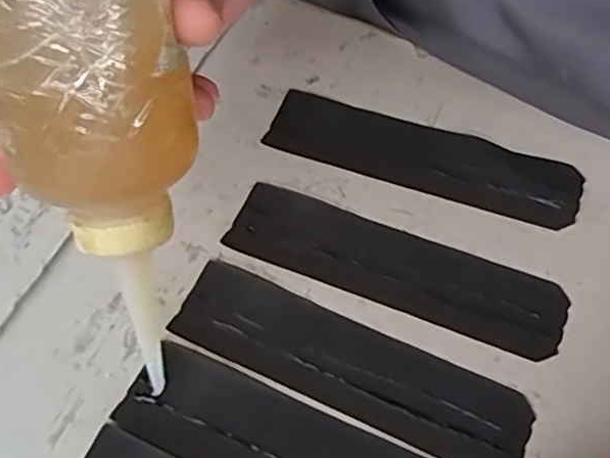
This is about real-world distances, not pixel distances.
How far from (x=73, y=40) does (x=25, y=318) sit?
143mm

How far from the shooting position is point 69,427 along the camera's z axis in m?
0.263

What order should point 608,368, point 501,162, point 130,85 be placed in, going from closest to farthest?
point 130,85, point 608,368, point 501,162

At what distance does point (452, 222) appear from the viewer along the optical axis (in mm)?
262

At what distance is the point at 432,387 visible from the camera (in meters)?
0.240

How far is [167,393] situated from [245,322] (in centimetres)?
3.7

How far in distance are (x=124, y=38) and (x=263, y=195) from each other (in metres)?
0.116

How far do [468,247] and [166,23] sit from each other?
0.144 metres

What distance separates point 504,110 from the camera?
0.279 meters

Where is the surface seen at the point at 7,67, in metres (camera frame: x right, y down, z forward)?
(-0.076, -0.043, 0.183)

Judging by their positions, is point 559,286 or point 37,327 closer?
point 559,286

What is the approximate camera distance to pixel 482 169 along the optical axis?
0.270 metres

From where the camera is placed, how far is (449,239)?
0.854 ft

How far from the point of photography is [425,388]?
0.241m

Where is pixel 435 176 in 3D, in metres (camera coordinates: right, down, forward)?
(0.058, -0.023, 0.274)

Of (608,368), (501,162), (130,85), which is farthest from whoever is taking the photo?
(501,162)

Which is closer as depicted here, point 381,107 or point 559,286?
point 559,286

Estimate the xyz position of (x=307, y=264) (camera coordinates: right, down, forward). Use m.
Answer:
(0.003, 0.014, 0.270)

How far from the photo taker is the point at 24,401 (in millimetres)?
271

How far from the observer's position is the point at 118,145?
0.635ft

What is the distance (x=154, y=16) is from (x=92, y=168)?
0.047 metres

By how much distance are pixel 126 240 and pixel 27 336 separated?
3.42 inches
